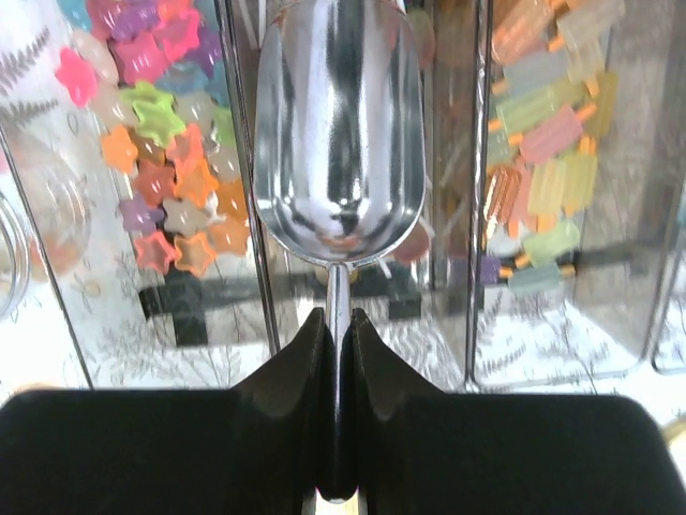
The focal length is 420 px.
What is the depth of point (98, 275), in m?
0.22
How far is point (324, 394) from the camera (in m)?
0.09
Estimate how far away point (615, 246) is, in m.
0.23
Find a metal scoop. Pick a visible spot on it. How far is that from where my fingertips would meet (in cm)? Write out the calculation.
Where the fingertips would meet: at (339, 316), depth: about 14.9 cm
Metal scoop: at (338, 140), depth: about 11.8 cm
Ahead = object depth - fingertip depth = 11.8 - 14.9 = -3.1 cm
Right of the fingertips: about 0.0 cm
Down from the fingertips: about -5.3 cm
Straight-line distance = sqrt(ahead^2 + right^2 + down^2) = sqrt((-3.1)^2 + 0.0^2 + (-5.3)^2) = 6.1 cm
